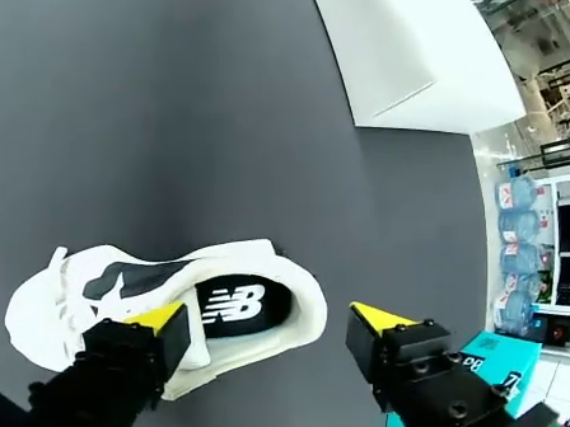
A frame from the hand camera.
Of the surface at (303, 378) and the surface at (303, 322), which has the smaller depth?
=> surface at (303, 322)
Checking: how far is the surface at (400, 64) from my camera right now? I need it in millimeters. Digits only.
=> 220
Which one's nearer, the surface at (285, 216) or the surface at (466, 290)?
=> surface at (285, 216)
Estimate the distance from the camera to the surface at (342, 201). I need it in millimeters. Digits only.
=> 301
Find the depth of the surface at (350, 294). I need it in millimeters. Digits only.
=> 297
